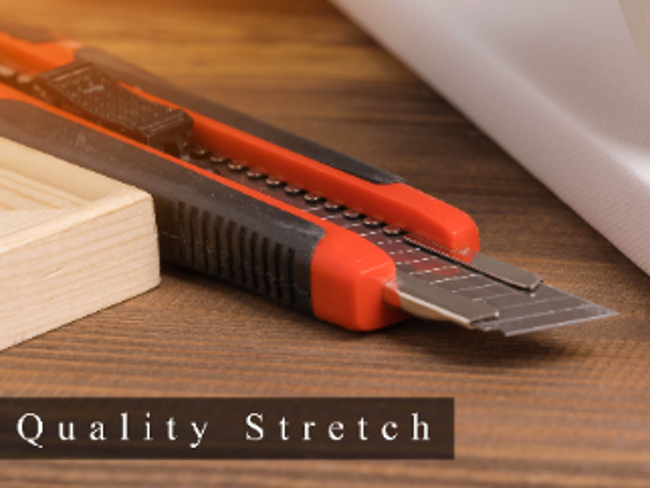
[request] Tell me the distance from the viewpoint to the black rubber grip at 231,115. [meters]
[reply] 0.328 meters
